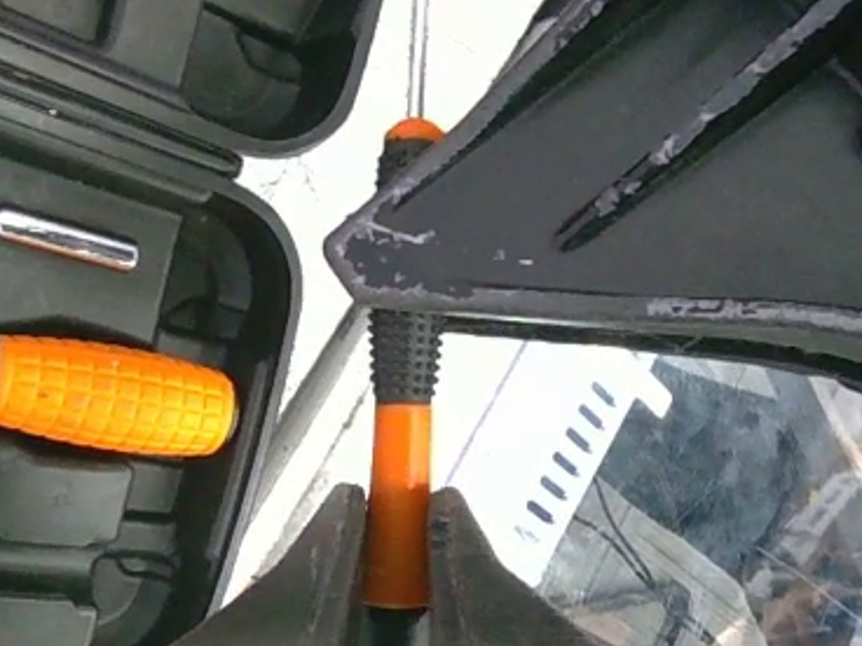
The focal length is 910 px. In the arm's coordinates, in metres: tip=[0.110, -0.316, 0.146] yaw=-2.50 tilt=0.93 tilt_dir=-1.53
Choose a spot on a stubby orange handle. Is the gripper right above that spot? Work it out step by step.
Stubby orange handle: pixel (85, 394)
Spot straight below the gripper: (151, 409)
Gap right in the picture ≈ -0.016 m
Gap up in the picture ≈ 0.006 m
Picture right, in the arm's axes = (cos(yaw), sin(yaw)) = (cos(-2.50), sin(-2.50)) = (-0.801, -0.598)
Picture up, in the arm's axes = (-sin(yaw), cos(yaw)) = (0.598, -0.801)
Move = gap right × picture right + gap up × picture up = -0.016 × (-0.801, -0.598) + 0.006 × (0.598, -0.801) = (0.016, 0.005) m
New position = tip + move = (0.110, -0.316) + (0.016, 0.005) = (0.126, -0.311) m
Distance to move = √(0.016² + 0.005²) = 0.017 m
Lined up (within 0.02 m)? 0.017 < 0.02, so yes
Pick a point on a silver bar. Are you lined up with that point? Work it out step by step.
Silver bar: pixel (26, 230)
Spot straight below the gripper: (151, 409)
Gap right in the picture ≈ -0.026 m
Gap up in the picture ≈ 0.044 m
Picture right, in the arm's axes = (cos(yaw), sin(yaw)) = (cos(-2.50), sin(-2.50)) = (-0.801, -0.598)
Picture up, in the arm's axes = (-sin(yaw), cos(yaw)) = (0.598, -0.801)
Move = gap right × picture right + gap up × picture up = -0.026 × (-0.801, -0.598) + 0.044 × (0.598, -0.801) = (0.047, -0.020) m
New position = tip + move = (0.110, -0.316) + (0.047, -0.020) = (0.157, -0.336) m
Distance to move = √(0.047² + (-0.020)²) = 0.051 m
Lined up (within 0.02 m)? 0.051 ≥ 0.02, so no
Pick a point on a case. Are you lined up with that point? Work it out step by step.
Case: pixel (48, 15)
Spot straight below the gripper: (151, 409)
Gap right in the picture ≈ -0.018 m
Gap up in the picture ≈ 0.095 m
Picture right, in the arm's axes = (cos(yaw), sin(yaw)) = (cos(-2.50), sin(-2.50)) = (-0.801, -0.598)
Picture up, in the arm's axes = (-sin(yaw), cos(yaw)) = (0.598, -0.801)
Move = gap right × picture right + gap up × picture up = -0.018 × (-0.801, -0.598) + 0.095 × (0.598, -0.801) = (0.071, -0.065) m
New position = tip + move = (0.110, -0.316) + (0.071, -0.065) = (0.181, -0.381) m
Distance to move = √(0.071² + (-0.065)²) = 0.096 m
Lined up (within 0.02 m)? 0.096 ≥ 0.02, so no
